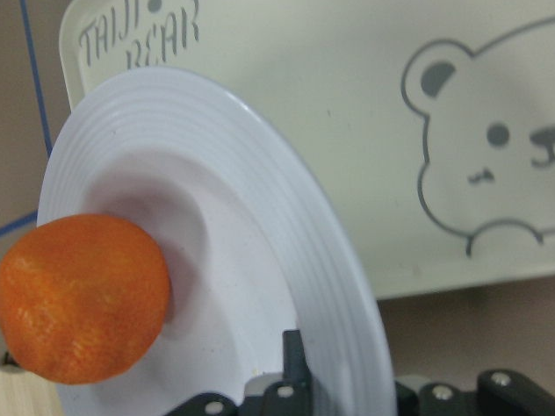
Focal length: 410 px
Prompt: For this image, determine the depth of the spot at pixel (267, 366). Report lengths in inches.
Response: I'd estimate 6.8 in.

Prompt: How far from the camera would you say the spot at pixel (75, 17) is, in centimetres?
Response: It's about 34.0 cm away.

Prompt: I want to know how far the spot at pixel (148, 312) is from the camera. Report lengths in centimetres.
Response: 16.9 cm or so.

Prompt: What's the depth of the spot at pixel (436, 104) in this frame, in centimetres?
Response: Maybe 19.6 cm.

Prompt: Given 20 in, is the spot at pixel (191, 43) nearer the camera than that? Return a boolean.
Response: True

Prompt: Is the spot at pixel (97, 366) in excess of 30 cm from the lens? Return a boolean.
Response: False

